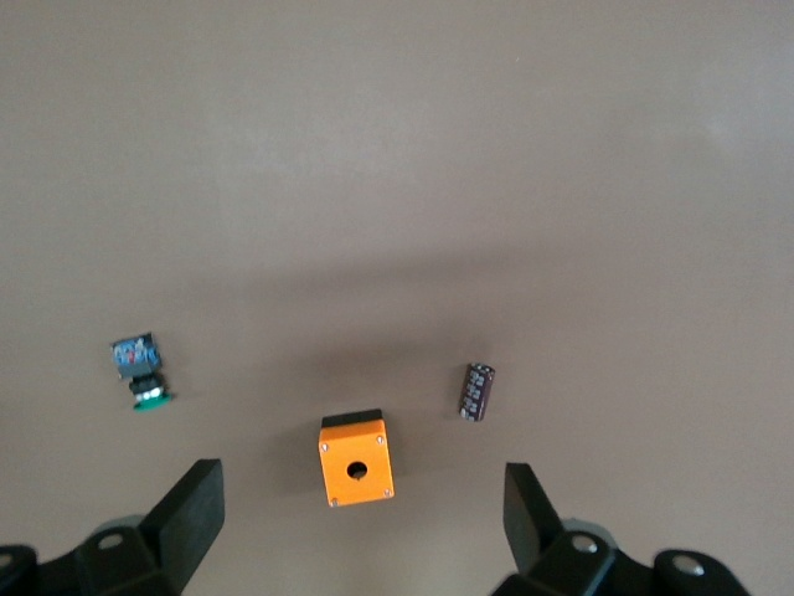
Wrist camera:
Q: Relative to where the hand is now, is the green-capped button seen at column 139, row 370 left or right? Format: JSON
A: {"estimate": "left"}
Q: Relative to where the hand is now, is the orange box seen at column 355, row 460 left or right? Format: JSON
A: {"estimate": "left"}
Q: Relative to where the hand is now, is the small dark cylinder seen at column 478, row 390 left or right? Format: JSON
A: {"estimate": "right"}
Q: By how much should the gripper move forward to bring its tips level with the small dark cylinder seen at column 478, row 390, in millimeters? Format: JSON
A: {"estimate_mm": 377}
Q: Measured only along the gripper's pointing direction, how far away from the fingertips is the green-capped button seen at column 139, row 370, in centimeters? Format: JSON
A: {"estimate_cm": 33.5}
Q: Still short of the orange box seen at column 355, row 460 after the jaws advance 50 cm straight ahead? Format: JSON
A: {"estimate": false}
